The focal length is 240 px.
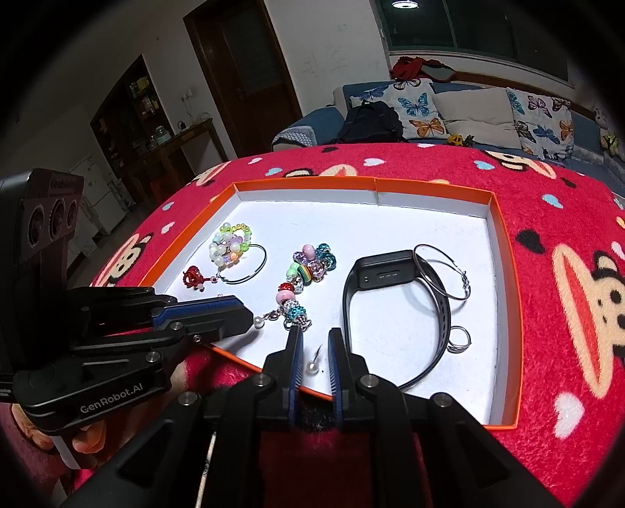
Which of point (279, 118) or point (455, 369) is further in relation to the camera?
point (279, 118)

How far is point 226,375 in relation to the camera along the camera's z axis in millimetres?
144

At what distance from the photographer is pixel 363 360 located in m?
0.094

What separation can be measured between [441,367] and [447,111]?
5.492 feet

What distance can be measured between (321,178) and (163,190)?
2740 mm

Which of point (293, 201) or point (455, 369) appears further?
point (293, 201)

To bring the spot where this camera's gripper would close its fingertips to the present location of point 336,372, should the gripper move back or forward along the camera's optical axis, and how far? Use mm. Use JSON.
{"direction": "back", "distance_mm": 42}

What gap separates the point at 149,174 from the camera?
6.832ft

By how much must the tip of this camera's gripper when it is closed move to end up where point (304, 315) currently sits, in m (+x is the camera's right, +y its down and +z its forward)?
(-0.007, -0.007, 0.024)

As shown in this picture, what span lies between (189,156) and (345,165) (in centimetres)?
295.6

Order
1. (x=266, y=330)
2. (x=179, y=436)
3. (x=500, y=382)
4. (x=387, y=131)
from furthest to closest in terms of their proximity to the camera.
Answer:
1. (x=387, y=131)
2. (x=266, y=330)
3. (x=500, y=382)
4. (x=179, y=436)

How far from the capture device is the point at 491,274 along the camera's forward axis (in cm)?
14.3

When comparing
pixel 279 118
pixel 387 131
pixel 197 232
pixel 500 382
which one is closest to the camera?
pixel 500 382

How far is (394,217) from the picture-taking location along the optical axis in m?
0.210

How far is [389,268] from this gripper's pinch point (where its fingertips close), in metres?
0.064

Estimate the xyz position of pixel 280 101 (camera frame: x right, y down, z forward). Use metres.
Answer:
(-0.303, -1.547, 1.796)

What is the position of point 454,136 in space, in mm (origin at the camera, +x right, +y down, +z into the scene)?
(795, -753, 1025)

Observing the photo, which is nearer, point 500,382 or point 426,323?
point 500,382

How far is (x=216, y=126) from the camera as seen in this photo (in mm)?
2051

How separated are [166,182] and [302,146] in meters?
1.898

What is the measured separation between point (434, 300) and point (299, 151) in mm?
390

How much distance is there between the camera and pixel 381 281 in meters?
0.157

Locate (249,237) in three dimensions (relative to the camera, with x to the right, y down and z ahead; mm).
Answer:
(-66, -34, 238)

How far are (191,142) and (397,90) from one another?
228.9 centimetres

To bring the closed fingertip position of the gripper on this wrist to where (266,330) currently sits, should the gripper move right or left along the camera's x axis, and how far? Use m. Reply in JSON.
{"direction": "left", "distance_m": 0.034}

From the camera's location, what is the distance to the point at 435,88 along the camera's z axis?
1.093m

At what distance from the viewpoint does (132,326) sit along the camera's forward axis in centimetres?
12.4
